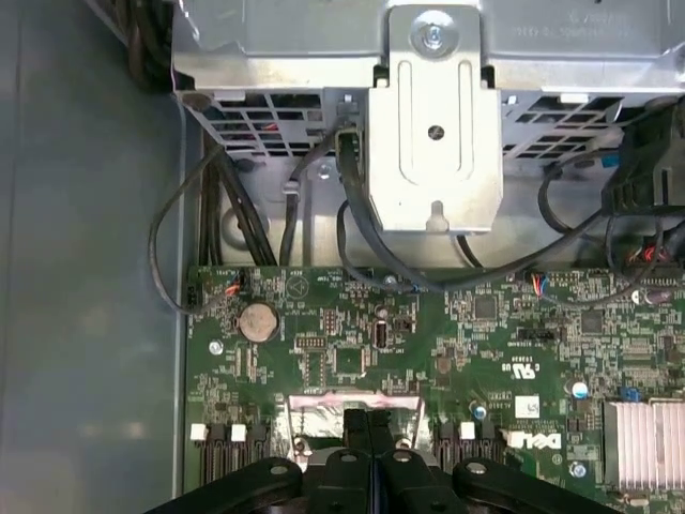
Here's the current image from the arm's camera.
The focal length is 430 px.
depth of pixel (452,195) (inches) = 6.0
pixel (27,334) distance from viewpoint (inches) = 4.3
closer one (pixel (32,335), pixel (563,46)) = pixel (32,335)
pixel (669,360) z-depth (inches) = 8.9
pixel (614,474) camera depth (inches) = 8.6
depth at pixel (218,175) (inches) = 9.8
